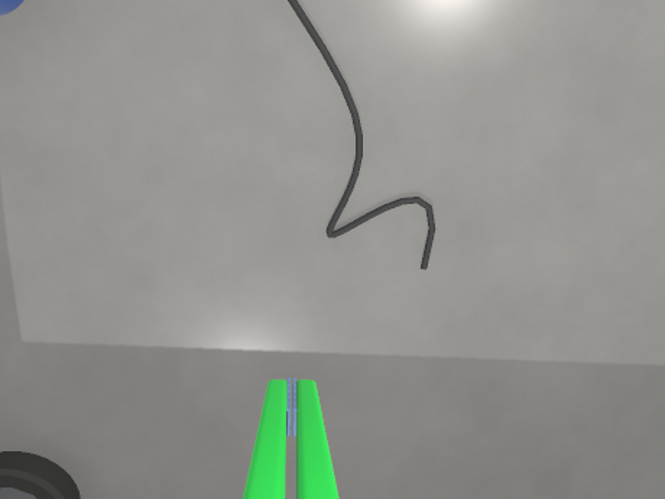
How far do you have to raise or lower the gripper, in its own frame, to point straight at the spot at pixel (119, 404)?
Answer: Approximately 14.0 centimetres down.
How far forward along the approach axis does the spot at pixel (119, 404) sit relative to the gripper's fingertips?
Answer: Approximately 17.6 centimetres.
What side-to-side motion aligns the claw with the spot at pixel (551, 417)?
Answer: Something like 19.6 centimetres to the right.
What's the range from the camera to the spot at pixel (551, 417)?
Answer: I'd say 38.6 centimetres.
Is the spot at pixel (551, 417) higher or lower than the gripper's aim point in the wrist camera, and by what distance?
Answer: Just 16.4 centimetres down.
